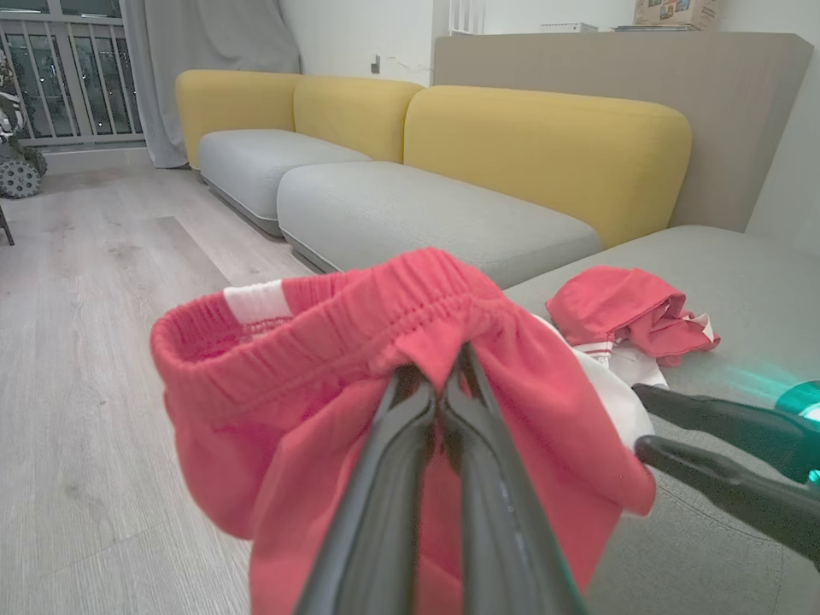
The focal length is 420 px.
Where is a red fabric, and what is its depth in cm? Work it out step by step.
Location: (613, 304)
Edge pixels: (554, 296), (702, 328)
Size in pixels = √((702 - 554)² + (328 - 296)²) = 151 px
Real size ≈ 19.6 cm
Distance = focal length × real size / size in pixels = 420 × 19.6 / 151 = 54.5 cm
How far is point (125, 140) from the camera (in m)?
2.939
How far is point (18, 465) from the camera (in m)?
0.750
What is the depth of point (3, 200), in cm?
207.0
